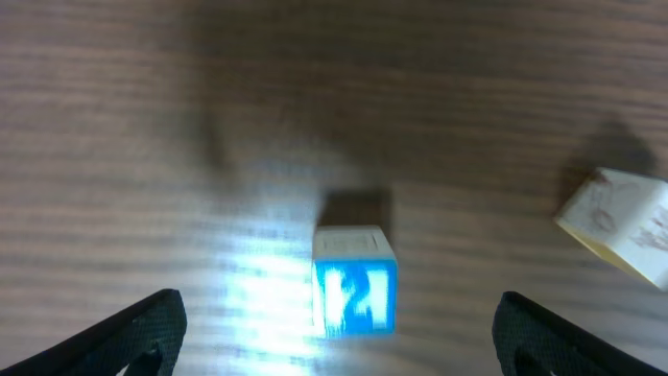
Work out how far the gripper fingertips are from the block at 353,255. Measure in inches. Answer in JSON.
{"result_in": 1.1}
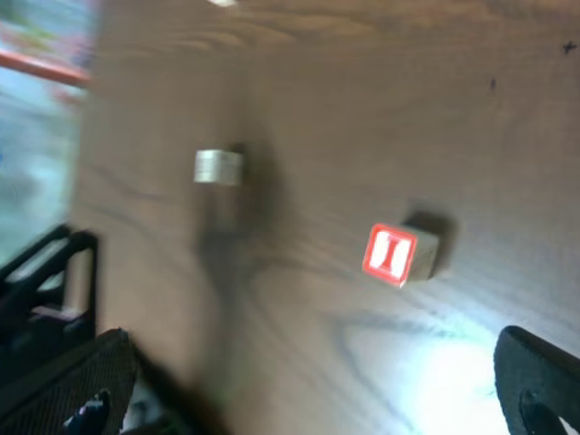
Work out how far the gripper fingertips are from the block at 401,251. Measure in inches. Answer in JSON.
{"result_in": 5.4}
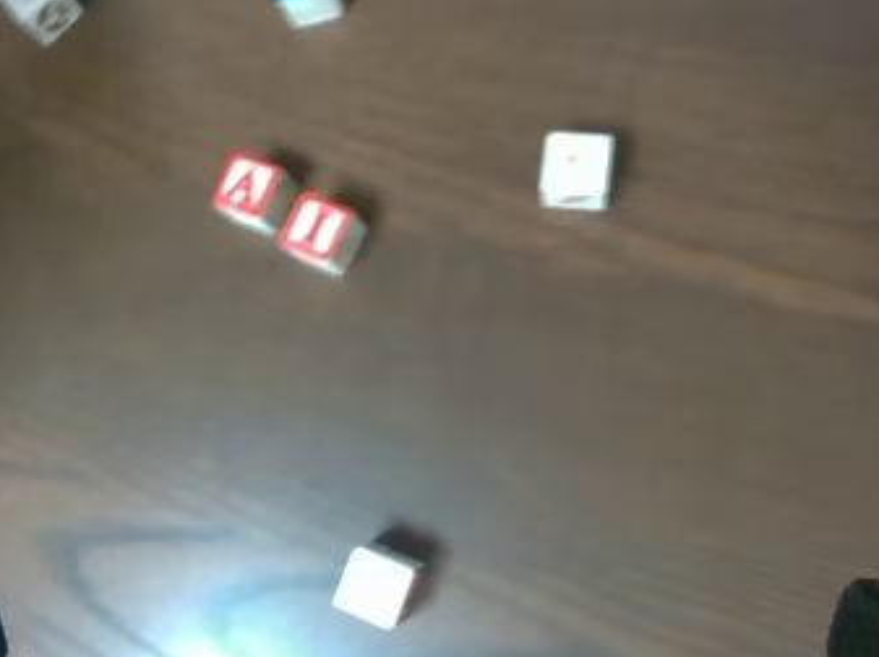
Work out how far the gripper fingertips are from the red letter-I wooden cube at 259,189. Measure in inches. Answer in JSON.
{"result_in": 14.7}
